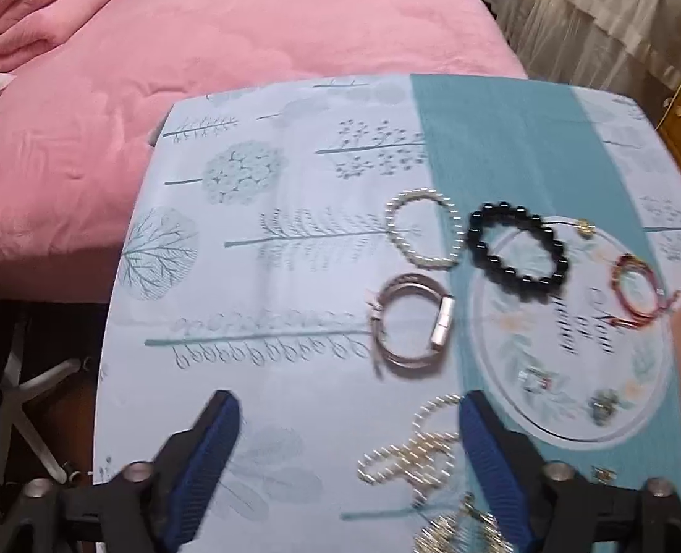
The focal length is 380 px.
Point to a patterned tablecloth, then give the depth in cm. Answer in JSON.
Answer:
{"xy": [262, 520], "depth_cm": 21.2}

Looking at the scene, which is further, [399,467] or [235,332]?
[235,332]

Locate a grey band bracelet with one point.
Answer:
(411, 325)

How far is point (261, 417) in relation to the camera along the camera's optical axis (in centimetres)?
24.6

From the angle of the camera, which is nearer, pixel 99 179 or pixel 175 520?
pixel 175 520

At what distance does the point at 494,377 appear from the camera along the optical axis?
24.8 centimetres

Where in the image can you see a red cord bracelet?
[636, 293]

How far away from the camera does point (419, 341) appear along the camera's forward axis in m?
0.265

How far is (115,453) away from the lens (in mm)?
235

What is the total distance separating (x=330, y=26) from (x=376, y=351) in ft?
2.527

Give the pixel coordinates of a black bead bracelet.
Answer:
[520,249]

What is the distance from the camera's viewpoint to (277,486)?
8.79 inches

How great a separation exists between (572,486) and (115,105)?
913 millimetres

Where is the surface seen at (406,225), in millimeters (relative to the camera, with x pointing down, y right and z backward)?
(-42, 54, -311)

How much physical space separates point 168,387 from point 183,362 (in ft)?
0.076

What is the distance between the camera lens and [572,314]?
26.4 centimetres

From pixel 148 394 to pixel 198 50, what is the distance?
80.1 cm

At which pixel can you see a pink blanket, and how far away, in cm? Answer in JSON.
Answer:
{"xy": [237, 57], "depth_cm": 69.2}

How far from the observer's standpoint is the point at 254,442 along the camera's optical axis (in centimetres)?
23.8

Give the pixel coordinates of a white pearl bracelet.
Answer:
[422,236]

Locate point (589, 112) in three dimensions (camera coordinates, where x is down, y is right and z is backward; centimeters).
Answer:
(-21.7, 32.0, -38.1)

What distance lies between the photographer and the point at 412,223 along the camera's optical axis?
31.1 centimetres

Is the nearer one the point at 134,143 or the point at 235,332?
the point at 235,332
